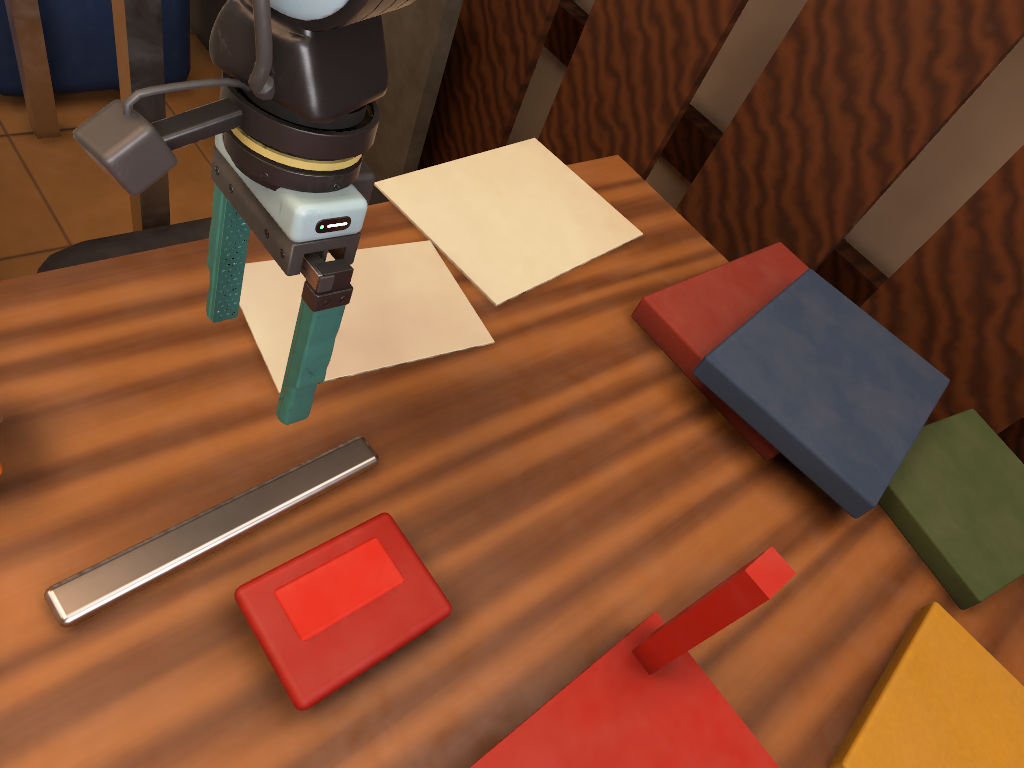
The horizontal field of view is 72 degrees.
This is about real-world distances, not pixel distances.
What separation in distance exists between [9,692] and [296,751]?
0.17 m

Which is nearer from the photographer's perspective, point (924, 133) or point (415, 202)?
point (415, 202)

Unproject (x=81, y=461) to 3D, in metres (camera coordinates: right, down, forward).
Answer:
(-0.308, 0.055, 0.502)

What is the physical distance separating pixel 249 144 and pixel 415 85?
1.27 metres

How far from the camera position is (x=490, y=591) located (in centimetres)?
54.4

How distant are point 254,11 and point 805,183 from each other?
971 mm

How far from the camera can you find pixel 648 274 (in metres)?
0.87

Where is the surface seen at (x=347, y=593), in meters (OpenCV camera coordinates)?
(-0.110, 0.140, 0.470)

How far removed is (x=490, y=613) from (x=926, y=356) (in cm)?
79.6

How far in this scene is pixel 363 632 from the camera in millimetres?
460

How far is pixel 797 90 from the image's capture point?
3.325 feet

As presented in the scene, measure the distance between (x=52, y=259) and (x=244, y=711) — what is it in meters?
0.84

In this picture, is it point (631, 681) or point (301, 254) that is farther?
point (631, 681)

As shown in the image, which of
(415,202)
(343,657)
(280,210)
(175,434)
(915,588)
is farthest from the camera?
(415,202)

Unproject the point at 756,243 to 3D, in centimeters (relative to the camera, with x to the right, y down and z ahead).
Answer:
(39.7, -22.8, 114.0)

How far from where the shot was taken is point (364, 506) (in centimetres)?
55.3

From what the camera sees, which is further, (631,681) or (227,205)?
(631,681)

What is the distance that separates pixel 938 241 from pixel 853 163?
0.16 metres

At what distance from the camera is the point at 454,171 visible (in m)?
0.86

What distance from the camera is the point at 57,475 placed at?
49.1 centimetres

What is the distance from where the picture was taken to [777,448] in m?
0.69

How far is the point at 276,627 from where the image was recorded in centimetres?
44.5

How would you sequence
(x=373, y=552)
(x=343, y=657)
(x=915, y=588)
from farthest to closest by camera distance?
(x=915, y=588) > (x=373, y=552) > (x=343, y=657)
